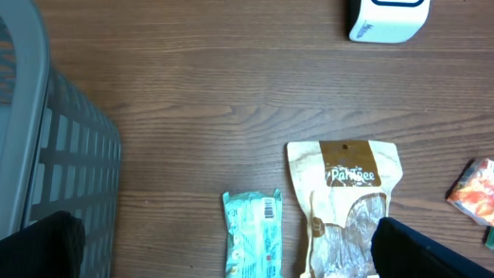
Sideways, where's the tan pouch compared to the fingertips, in millimetres? Return JSON. Use signs: + is right. Answer: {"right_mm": 155}
Report fingertip-to-grey basket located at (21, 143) range. (in millimetres) Return JSON. Answer: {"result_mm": 97}
if the hand moves 180 mm straight ahead, does it still fall short of the teal packet located at (253, 209)
Return JSON. Answer: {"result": true}
I'm aiming for the teal packet located at (253, 209): left or right from here? Return JSON. Answer: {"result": "right"}
Determine the axial distance between the fingertips and the tan pouch. (in millimetres) Return JSON. Answer: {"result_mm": 252}
